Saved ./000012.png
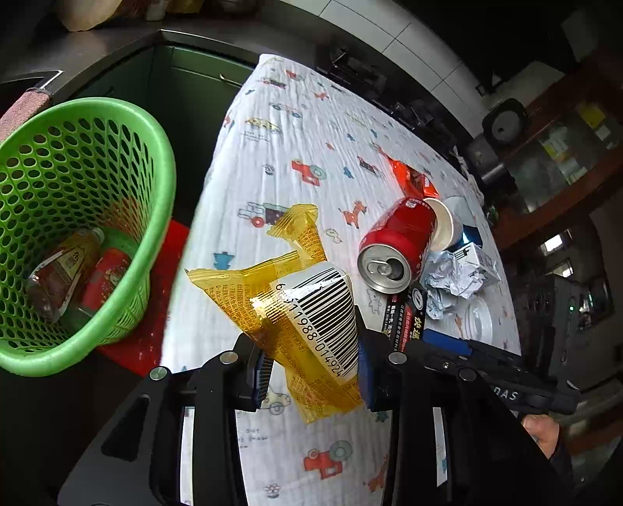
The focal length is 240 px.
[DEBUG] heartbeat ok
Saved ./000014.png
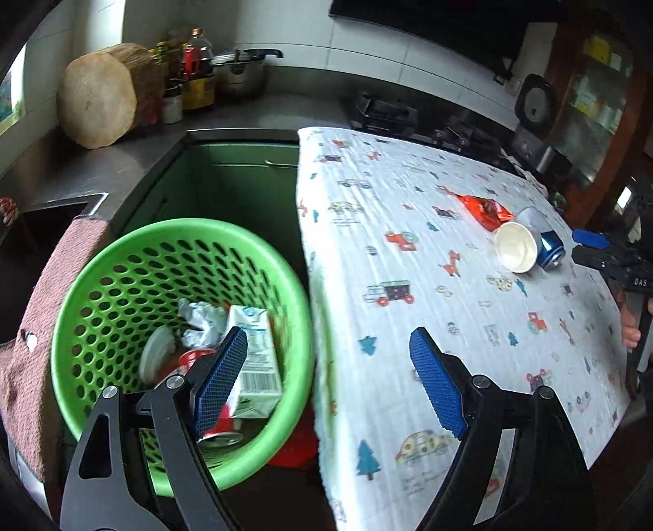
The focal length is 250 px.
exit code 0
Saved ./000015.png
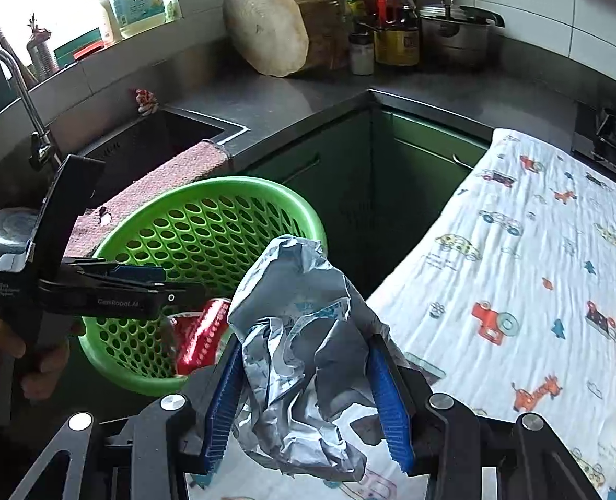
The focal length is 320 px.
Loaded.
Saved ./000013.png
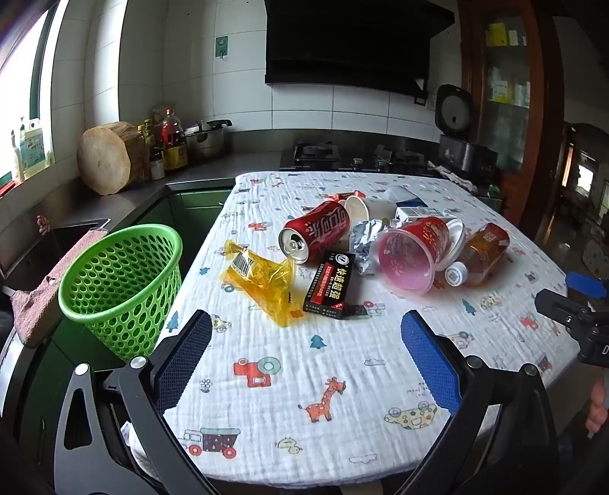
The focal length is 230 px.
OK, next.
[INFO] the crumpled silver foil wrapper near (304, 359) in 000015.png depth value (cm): 10.0
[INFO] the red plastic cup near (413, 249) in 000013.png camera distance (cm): 32.8
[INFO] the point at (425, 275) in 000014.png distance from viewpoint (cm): 27.2
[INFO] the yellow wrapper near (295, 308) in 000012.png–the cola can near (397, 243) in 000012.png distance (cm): 13.6
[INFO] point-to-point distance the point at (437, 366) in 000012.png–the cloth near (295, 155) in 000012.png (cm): 26.0
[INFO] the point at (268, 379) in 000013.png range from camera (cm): 19.0
